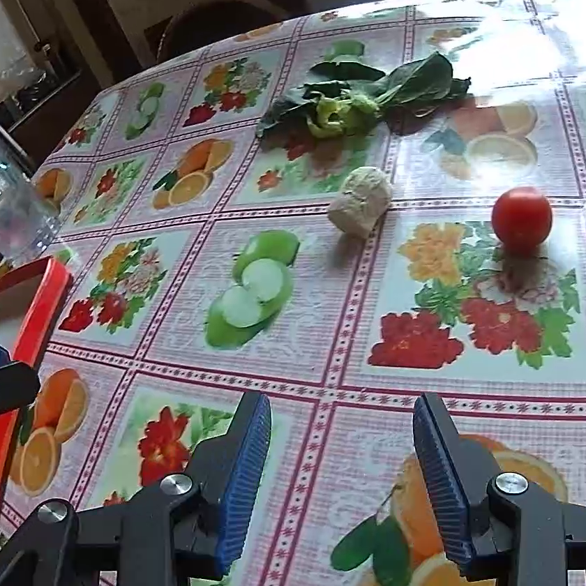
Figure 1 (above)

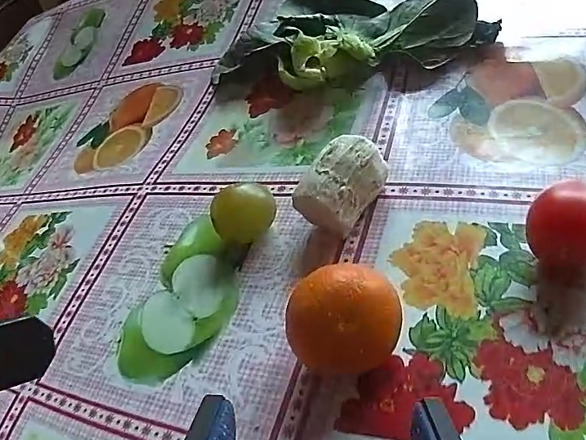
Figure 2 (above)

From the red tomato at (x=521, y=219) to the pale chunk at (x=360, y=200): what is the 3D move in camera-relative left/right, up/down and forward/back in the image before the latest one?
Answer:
Left by 2.9 in, up by 0.6 in and forward by 1.6 in
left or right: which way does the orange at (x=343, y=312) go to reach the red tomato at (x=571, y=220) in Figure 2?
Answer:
Right
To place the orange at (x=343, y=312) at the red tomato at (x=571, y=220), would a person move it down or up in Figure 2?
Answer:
Up
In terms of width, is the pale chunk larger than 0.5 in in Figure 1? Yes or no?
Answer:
Yes
